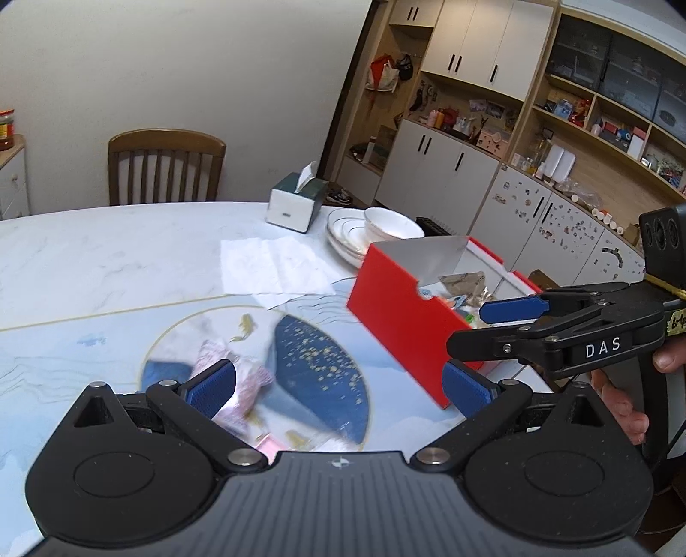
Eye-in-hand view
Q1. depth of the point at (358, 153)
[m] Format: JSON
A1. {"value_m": 3.01}

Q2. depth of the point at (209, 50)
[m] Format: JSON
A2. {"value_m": 0.85}

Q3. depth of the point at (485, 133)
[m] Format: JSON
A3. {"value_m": 2.04}

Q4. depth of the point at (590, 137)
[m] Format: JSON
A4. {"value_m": 1.39}

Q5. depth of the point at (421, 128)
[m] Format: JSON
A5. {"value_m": 2.32}

